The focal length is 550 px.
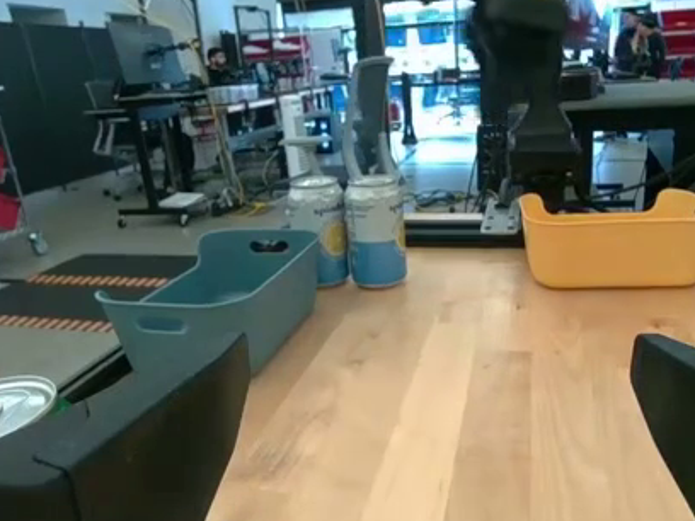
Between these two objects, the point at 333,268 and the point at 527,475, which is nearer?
the point at 527,475

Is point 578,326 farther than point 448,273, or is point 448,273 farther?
point 448,273

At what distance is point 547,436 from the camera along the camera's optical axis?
36.8cm

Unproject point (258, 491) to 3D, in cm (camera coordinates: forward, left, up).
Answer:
(35.5, 5.6, -14.6)

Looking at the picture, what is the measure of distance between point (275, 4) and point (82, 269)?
290.9 cm

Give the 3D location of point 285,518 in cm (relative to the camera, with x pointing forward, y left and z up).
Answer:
(33.2, 3.6, -15.3)

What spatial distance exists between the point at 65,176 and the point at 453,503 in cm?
497.2

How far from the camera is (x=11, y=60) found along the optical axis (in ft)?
13.90

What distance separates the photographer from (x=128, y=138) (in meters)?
4.58

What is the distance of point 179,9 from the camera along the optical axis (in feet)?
15.84

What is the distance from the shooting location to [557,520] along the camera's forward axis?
301mm

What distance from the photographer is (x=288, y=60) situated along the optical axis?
472.9 centimetres

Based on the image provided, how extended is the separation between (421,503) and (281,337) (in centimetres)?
23.4

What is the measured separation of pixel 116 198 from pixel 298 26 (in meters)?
2.13

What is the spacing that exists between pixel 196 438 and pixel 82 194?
5.23m

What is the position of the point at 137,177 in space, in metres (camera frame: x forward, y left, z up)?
(4.865, 1.766, 0.701)

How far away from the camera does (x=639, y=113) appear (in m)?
1.20

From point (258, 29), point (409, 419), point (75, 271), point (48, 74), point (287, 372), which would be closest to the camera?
point (409, 419)

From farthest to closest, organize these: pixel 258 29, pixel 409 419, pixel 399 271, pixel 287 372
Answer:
pixel 258 29
pixel 399 271
pixel 287 372
pixel 409 419

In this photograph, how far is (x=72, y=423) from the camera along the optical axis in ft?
0.23

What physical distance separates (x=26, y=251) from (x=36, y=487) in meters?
4.54

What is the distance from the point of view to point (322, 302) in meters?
0.63
